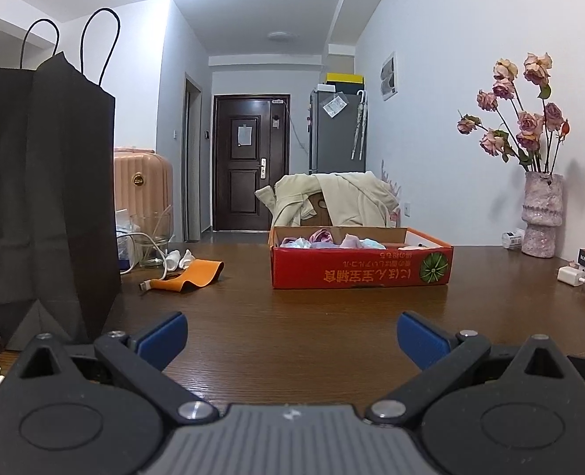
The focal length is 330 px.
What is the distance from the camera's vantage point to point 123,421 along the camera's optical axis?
0.05 meters

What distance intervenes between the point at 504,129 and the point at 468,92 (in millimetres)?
343

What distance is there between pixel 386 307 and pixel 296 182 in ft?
3.23

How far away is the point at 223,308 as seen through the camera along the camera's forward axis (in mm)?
449

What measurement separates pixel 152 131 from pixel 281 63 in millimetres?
2535

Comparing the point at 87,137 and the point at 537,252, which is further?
the point at 537,252

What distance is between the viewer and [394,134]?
2298mm

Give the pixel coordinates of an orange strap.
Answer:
[189,277]

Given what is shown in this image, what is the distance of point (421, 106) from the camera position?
5.720 feet

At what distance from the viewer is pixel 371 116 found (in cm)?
293.4

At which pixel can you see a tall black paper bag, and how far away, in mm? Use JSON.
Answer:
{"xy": [48, 199], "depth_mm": 261}

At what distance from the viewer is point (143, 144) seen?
264.0cm

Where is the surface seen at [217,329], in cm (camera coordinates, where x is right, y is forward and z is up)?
(-9.1, 38.4, -11.3)

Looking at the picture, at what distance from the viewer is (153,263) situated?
632mm

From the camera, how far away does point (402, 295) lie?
0.51 meters

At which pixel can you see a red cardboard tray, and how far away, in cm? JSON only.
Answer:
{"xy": [361, 270], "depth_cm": 53.1}

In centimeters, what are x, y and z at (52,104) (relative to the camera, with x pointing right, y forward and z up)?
(-24.4, 24.8, 13.4)

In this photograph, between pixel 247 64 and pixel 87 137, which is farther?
pixel 247 64

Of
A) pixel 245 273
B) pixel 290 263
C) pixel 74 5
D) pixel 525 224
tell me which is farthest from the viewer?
pixel 74 5

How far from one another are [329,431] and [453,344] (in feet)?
0.20
